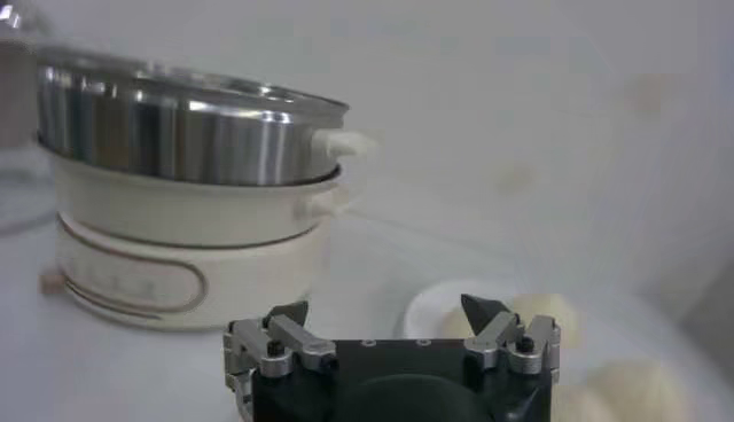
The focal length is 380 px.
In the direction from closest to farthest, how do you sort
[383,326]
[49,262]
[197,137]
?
[197,137] < [49,262] < [383,326]

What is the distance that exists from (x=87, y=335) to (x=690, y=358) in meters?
0.767

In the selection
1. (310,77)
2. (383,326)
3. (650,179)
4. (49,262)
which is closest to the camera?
(49,262)

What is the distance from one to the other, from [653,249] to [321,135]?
0.587 m

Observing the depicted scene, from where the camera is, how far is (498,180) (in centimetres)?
65.0

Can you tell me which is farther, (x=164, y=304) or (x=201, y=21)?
(x=201, y=21)

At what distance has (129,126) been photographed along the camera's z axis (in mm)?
253

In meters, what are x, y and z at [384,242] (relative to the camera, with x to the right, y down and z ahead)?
(0.027, 0.044, 0.681)

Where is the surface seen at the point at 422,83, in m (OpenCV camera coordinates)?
(0.091, -0.233, 0.653)

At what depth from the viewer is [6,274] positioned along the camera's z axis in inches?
12.23

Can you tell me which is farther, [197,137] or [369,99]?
[369,99]

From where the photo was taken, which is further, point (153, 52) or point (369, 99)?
point (153, 52)

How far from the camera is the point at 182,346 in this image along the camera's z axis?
1.025ft

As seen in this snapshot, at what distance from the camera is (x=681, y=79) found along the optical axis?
54.4 centimetres

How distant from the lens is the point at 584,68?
0.575 m

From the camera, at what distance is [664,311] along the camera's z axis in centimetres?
62.4

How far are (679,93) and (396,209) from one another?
1.536 feet

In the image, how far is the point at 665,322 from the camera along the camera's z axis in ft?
2.049

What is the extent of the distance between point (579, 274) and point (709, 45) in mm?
379

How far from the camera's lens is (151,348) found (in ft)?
0.982

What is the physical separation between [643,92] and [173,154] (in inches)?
25.18

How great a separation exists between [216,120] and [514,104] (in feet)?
1.661

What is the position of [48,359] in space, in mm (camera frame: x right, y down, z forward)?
(-223, 98, 259)
